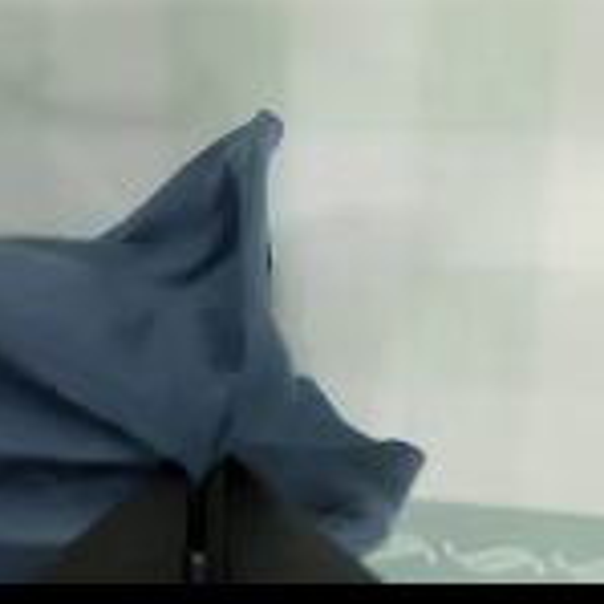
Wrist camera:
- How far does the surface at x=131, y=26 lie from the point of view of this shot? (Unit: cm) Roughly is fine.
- 30 centimeters
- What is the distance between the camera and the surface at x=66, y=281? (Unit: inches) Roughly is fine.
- 12 inches
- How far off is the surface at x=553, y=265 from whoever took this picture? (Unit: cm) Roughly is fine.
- 30 centimeters
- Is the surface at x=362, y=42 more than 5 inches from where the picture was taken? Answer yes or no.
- Yes
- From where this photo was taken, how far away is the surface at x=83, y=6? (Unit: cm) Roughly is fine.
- 30 centimeters
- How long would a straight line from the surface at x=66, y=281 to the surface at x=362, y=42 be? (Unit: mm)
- 123 millimeters
